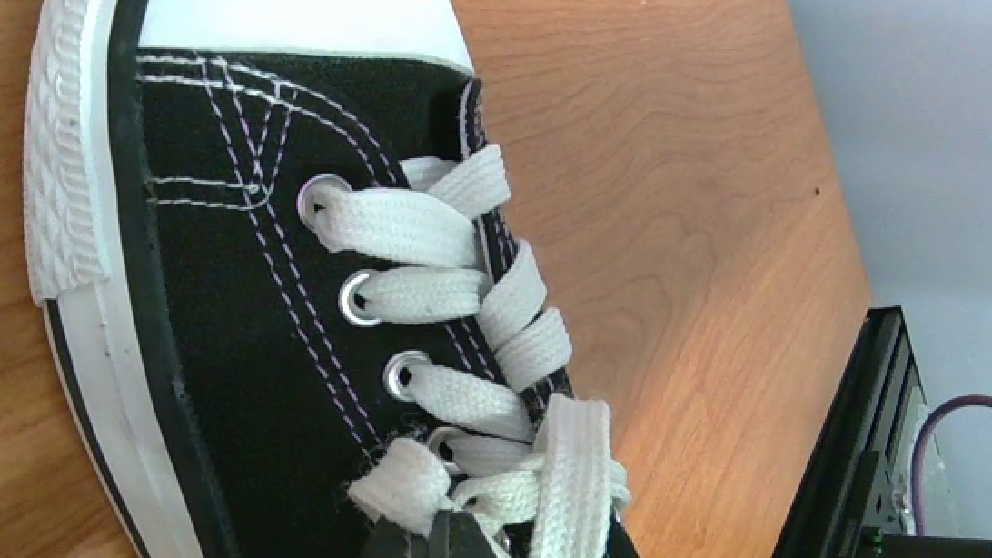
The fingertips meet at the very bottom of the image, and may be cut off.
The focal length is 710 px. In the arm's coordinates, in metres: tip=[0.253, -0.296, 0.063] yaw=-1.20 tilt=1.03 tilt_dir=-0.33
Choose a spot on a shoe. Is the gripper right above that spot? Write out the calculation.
Shoe: at (287, 288)
Where the gripper would land: (311, 548)
Gap right in the picture ~ -0.010 m
Gap up in the picture ~ 0.039 m
Picture right, in the arm's axes = (cos(yaw), sin(yaw)) = (cos(-1.20), sin(-1.20)) = (0.362, -0.932)
Picture up, in the arm's axes = (-sin(yaw), cos(yaw)) = (0.932, 0.362)
Move = gap right * picture right + gap up * picture up = -0.010 * (0.362, -0.932) + 0.039 * (0.932, 0.362) = (0.033, 0.023) m
Target = tip + move = (0.253, -0.296) + (0.033, 0.023) = (0.286, -0.273) m
Length of the move = sqrt(0.033**2 + 0.023**2) = 0.040 m
Lined up (within 0.02 m)? 0.040 >= 0.02, so no
